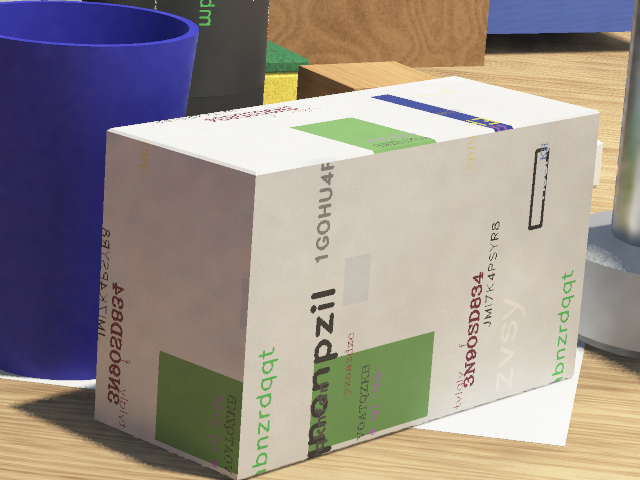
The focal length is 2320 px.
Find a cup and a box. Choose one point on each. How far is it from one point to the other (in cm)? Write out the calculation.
Cup: pixel (69, 161), depth ≈ 70.8 cm
Box: pixel (338, 267), depth ≈ 67.1 cm
Offset in the image plane ≈ 8.8 cm
Depth offset = 70.8 − 67.1 = 3.7 cm
Distance = √(offset in the image plane² + depth offset²) = √(8.8² + 3.7²) = 9.5 cm
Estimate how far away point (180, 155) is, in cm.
65.7
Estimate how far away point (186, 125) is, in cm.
68.7
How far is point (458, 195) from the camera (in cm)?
70.4
